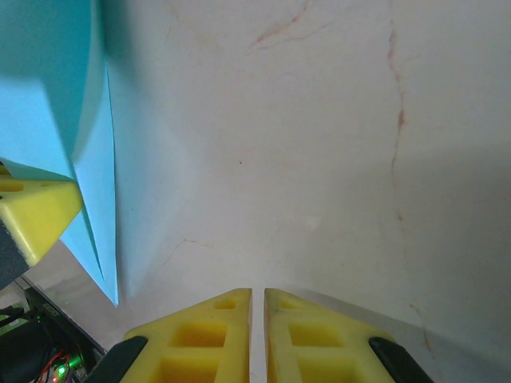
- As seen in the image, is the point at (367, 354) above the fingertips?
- No.
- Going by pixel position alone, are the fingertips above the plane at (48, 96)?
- No.
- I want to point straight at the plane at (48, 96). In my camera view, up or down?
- Up.
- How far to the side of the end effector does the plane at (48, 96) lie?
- 0.086 meters to the left.
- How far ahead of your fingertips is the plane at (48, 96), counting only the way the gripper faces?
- Approx. 0.062 meters.
